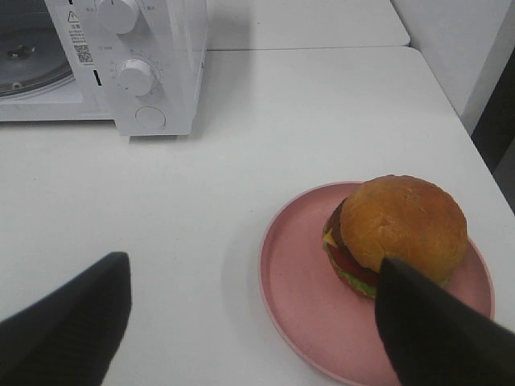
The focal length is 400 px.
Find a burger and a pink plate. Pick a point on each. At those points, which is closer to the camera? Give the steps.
Burger: at (396, 233), depth: about 31.7 cm
Pink plate: at (302, 298), depth: about 36.0 cm
Depths: 31.7 < 36.0
Closer to the camera: burger
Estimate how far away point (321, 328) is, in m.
0.34
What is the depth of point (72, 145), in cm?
52.8
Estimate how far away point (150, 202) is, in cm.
45.7
